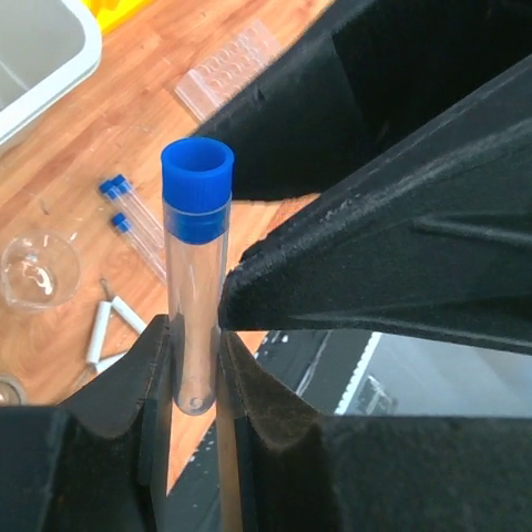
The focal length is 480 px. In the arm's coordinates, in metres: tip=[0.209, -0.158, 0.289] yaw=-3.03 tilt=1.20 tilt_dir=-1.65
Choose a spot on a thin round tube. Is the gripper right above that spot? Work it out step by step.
Thin round tube: at (197, 299)
Spot straight below the gripper: (194, 330)
Error right in the image ≈ -0.021 m
Error up in the image ≈ -0.002 m
Image right, in the arm's axes = (cos(yaw), sin(yaw)) = (cos(-3.03), sin(-3.03)) = (-0.994, -0.111)
Image up, in the arm's axes = (-sin(yaw), cos(yaw)) = (0.111, -0.994)
Move = error right * image right + error up * image up = -0.021 * (-0.994, -0.111) + (-0.002) * (0.111, -0.994) = (0.021, 0.004) m
Target = tip + move = (0.209, -0.158) + (0.021, 0.004) = (0.230, -0.154) m
Length of the move = sqrt(0.021^2 + 0.004^2) = 0.021 m
Lined up (within 0.02 m)? 0.021 >= 0.02, so no
